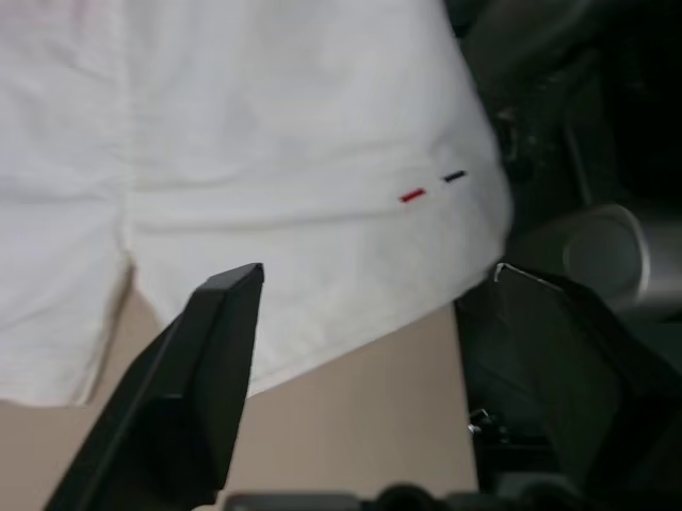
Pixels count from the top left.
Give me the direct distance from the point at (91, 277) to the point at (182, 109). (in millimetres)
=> I'd say 124 millimeters.
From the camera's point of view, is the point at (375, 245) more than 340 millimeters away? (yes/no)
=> no
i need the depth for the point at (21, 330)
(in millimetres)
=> 284 millimeters or so.
